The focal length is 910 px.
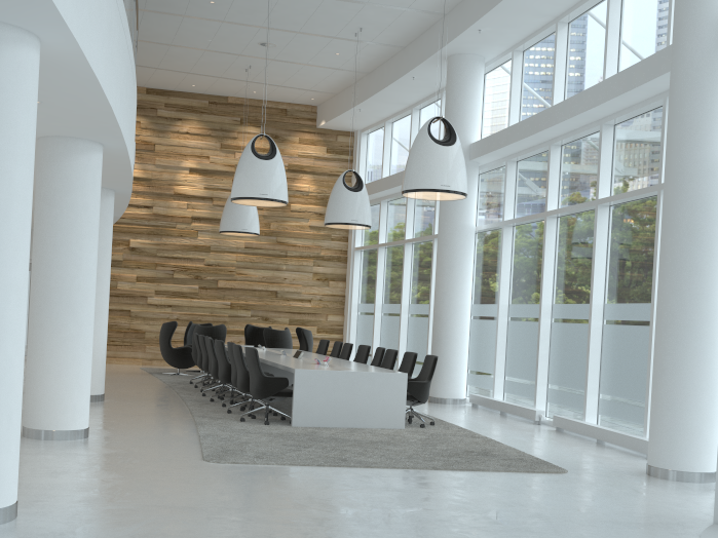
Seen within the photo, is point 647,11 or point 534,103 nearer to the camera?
point 647,11

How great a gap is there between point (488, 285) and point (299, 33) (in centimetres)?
592

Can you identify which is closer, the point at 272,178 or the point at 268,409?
the point at 268,409

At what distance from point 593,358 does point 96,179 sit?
22.6 ft

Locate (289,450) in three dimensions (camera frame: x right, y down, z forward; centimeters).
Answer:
(-72, 188, 932)

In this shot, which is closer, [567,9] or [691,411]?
[691,411]

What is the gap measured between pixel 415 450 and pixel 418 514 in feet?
10.7

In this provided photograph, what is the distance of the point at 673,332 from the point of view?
9006mm

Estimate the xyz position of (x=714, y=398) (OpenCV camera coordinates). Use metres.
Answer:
(3.46, 1.27, 8.92)

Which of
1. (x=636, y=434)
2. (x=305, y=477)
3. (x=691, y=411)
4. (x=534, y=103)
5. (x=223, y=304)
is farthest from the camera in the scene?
(x=223, y=304)

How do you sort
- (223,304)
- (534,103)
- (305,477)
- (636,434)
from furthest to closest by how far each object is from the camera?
(223,304) → (534,103) → (636,434) → (305,477)

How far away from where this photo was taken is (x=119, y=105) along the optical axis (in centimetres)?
854

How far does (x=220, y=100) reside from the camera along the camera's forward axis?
22592 mm

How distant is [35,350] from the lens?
9.21 meters

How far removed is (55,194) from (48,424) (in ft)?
7.69

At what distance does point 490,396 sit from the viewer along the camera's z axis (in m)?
15.9

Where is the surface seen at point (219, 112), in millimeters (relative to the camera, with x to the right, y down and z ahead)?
(-3437, -3833, 22577)

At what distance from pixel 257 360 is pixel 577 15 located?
7104 millimetres

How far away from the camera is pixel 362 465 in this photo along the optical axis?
860 cm

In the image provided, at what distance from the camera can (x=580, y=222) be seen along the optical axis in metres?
13.3

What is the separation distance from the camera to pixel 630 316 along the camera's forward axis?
460 inches

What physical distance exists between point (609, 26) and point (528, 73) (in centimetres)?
291

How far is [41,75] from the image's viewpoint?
686 centimetres
